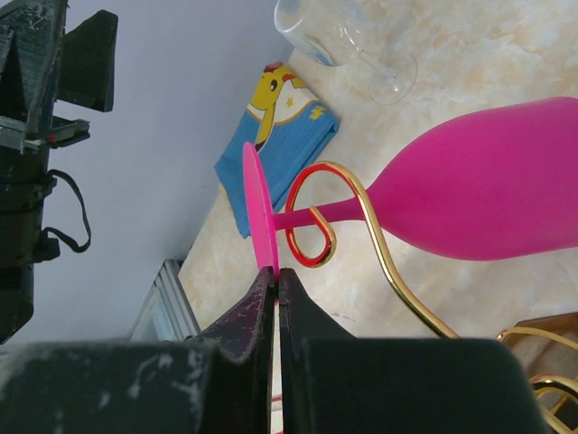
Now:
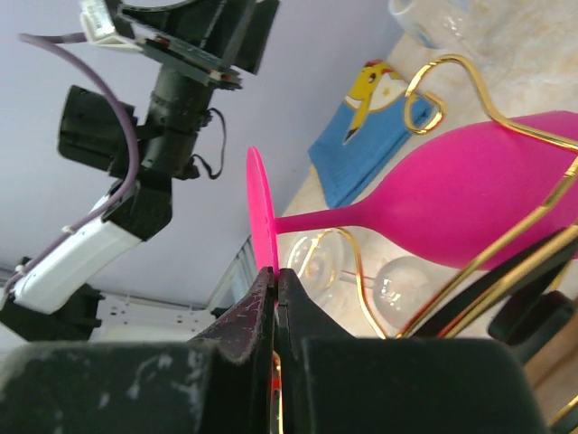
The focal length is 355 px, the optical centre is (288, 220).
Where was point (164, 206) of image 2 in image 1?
[16, 304]
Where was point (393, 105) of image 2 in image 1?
[298, 117]
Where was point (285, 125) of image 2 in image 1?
[185, 139]
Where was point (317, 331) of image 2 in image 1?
on the gripper
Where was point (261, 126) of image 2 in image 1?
[156, 144]
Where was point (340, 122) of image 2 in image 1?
[246, 134]
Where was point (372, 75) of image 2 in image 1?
[273, 82]
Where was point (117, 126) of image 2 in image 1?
moved
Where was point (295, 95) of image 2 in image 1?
[191, 106]
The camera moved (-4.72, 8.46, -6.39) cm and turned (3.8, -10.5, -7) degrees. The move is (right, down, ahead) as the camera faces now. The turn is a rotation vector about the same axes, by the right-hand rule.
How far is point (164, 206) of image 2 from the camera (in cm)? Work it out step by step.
In image 1: (16, 304)
Lens distortion: small
With the camera's turn undone = (16, 304) rotated by (-3.8, 10.5, 7) degrees = (96, 291)
Disparity in y = 291 - 206 = 85 px
Pixels from centre = 291 - 220 = 71 px
Depth = (focal length * move down - pixels from centre * move ahead) / disparity = (355 * 8.46 - 71 * (-6.39)) / 85 = (3003.3 - (-453.69)) / 85 = 3456.99 / 85 = 40.7 cm
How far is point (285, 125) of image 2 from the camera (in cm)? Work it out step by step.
In image 1: (185, 139)
Lens distortion: small
With the camera's turn undone = (185, 139) rotated by (-3.8, 10.5, 7) degrees = (262, 158)
Disparity in y = 158 - 125 = 33 px
Pixels from centre = 158 - 220 = -62 px
Depth = (focal length * move down - pixels from centre * move ahead) / disparity = (355 * 8.46 - (-62) * (-6.39)) / 33 = (3003.3 - 396.18) / 33 = 2607.12 / 33 = 79.0 cm
